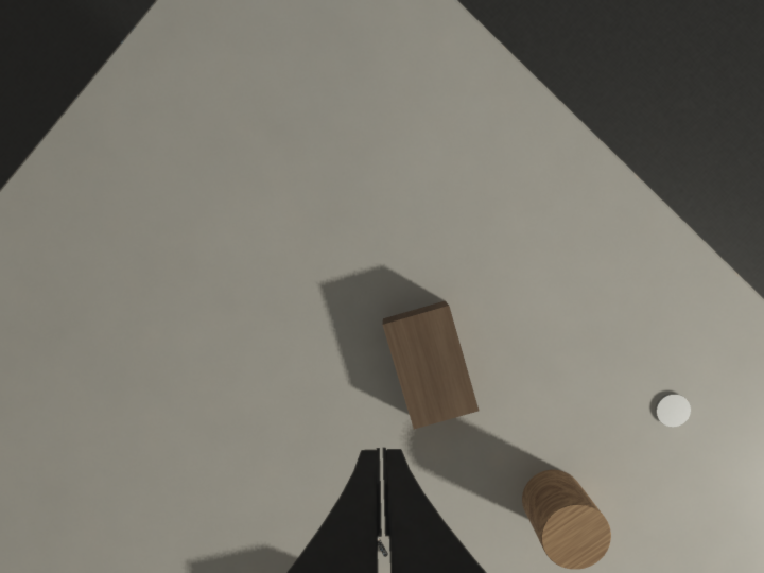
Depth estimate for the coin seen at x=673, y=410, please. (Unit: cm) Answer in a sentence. Relative to the camera, the coin seen at x=673, y=410 sits at a depth of 28.4 centimeters.
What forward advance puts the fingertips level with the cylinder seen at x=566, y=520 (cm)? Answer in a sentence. The approach-axis offset between the TCP and the cylinder seen at x=566, y=520 is 8.9 centimeters.
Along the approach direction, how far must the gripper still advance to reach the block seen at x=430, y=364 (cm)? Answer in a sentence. The fingertips would come level with the block seen at x=430, y=364 after a forward move of 10.9 centimeters.
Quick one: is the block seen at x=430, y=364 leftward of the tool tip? no
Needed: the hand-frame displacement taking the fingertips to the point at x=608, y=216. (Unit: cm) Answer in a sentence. Your fingertips get to the point at x=608, y=216 if you move the hand 12.6 centimeters to the right, 8.3 centimeters up and 12.6 centimeters forward.
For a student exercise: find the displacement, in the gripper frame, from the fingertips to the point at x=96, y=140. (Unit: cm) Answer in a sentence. Relative to the jaws and in their own frame, the point at x=96, y=140 is 15.5 centimeters to the left, 12.5 centimeters up and 13.3 centimeters forward.
